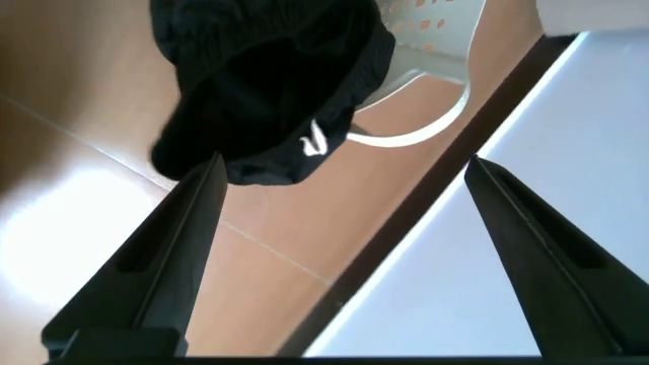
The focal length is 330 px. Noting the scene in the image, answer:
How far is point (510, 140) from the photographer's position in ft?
2.23

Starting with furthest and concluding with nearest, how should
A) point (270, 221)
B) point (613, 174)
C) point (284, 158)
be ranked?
point (270, 221) → point (613, 174) → point (284, 158)

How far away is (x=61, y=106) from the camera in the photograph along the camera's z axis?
55.9 centimetres

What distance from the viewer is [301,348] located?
0.81 metres

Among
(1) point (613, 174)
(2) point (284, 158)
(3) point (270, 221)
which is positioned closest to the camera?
(2) point (284, 158)

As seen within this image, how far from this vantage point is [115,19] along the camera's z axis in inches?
21.25

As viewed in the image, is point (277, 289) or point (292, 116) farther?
point (277, 289)

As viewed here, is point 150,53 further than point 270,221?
No

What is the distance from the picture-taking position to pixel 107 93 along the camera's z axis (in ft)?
1.87

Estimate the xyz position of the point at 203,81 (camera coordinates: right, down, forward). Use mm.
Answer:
(-105, -88, 285)

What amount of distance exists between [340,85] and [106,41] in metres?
0.50

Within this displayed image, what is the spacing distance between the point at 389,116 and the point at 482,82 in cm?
23.2

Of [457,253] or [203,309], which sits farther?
[203,309]

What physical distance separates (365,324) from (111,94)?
0.67 meters

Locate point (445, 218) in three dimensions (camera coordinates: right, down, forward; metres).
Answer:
(0.259, 0.076, 0.697)

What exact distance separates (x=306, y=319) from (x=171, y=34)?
2.445 ft

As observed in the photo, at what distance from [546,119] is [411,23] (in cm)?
36.9

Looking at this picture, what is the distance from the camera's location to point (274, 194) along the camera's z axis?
710 millimetres

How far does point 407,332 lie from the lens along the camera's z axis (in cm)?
61.7

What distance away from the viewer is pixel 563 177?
1.800ft

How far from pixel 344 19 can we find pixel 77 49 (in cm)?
51.3

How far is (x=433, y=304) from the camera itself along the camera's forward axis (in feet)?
1.99

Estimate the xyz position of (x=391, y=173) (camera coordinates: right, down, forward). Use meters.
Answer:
(0.160, -0.020, 0.774)
